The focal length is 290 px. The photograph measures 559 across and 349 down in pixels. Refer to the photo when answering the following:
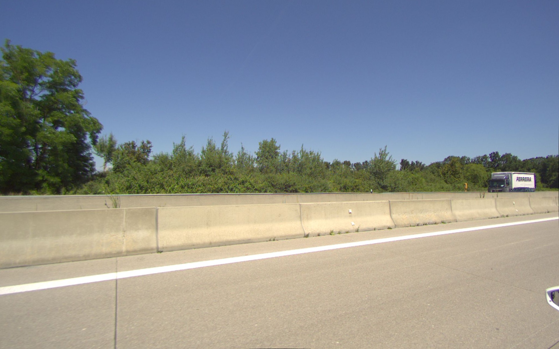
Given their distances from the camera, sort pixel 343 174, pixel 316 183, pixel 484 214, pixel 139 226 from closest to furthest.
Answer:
pixel 139 226 → pixel 484 214 → pixel 316 183 → pixel 343 174

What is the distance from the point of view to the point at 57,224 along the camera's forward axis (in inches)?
196

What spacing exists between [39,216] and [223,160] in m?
30.1

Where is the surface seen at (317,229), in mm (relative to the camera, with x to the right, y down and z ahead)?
(958, 1345, 7603)

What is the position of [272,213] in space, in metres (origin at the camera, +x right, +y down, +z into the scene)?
(-0.22, 0.88, 7.13)

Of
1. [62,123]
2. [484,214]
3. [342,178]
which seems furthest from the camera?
[342,178]

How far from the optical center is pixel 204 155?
34.7 meters

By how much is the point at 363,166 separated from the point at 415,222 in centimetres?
3768

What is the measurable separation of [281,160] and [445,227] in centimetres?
3380

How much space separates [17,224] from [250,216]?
13.7 ft

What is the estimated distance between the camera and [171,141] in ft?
114

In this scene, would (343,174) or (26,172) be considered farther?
(343,174)

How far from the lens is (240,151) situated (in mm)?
43756

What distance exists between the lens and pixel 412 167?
56124mm

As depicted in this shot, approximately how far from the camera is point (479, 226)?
30.1ft

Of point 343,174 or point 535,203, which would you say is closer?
point 535,203

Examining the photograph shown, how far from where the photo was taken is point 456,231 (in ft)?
26.7

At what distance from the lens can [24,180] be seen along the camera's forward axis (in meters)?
24.2

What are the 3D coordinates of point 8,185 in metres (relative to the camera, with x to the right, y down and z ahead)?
(-23.04, 0.75, 24.19)

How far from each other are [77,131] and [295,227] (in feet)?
86.5

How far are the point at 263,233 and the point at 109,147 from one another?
33951 mm

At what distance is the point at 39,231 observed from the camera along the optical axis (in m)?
4.80

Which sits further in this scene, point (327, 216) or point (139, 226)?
point (327, 216)
